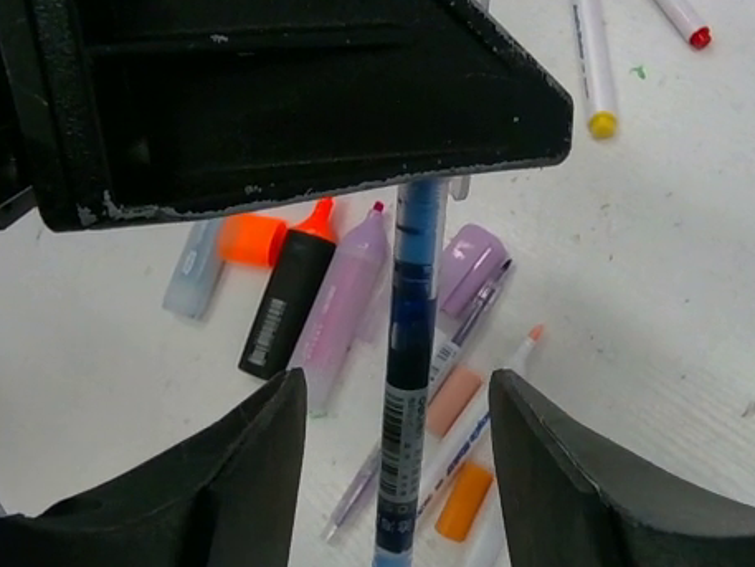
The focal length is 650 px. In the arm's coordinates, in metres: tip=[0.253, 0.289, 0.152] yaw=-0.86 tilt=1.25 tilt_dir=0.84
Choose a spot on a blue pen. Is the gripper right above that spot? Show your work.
Blue pen: at (423, 199)
Going straight down, the gripper lands at: (512, 431)
Gap right in the picture ≈ 0.018 m (as if seen from straight overhead; perspective puts the point's pixel left of the landing spot)
Gap up in the picture ≈ 0.022 m
Picture right, in the arm's axes = (cos(yaw), sin(yaw)) = (cos(-0.86), sin(-0.86)) = (0.652, -0.758)
Picture up, in the arm's axes = (-sin(yaw), cos(yaw)) = (0.758, 0.652)
Move = gap right · picture right + gap up · picture up = 0.018 · (0.652, -0.758) + 0.022 · (0.758, 0.652) = (0.028, 0.001) m
Target = tip + move = (0.253, 0.289) + (0.028, 0.001) = (0.281, 0.290) m
Distance to move = √(0.028² + 0.001²) = 0.028 m
Lined up (within 0.02 m)? 0.028 ≥ 0.02, so no
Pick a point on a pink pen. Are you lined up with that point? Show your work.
Pink pen: at (346, 293)
Going straight down, the gripper lands at: (512, 431)
Gap right in the picture ≈ -0.071 m
Gap up in the picture ≈ 0.064 m
Picture right, in the arm's axes = (cos(yaw), sin(yaw)) = (cos(-0.86), sin(-0.86)) = (0.652, -0.758)
Picture up, in the arm's axes = (-sin(yaw), cos(yaw)) = (0.758, 0.652)
Move = gap right · picture right + gap up · picture up = -0.071 · (0.652, -0.758) + 0.064 · (0.758, 0.652) = (0.002, 0.096) m
Target = tip + move = (0.253, 0.289) + (0.002, 0.096) = (0.255, 0.385) m
Distance to move = √(0.002² + 0.096²) = 0.096 m
Lined up (within 0.02 m)? 0.096 ≥ 0.02, so no
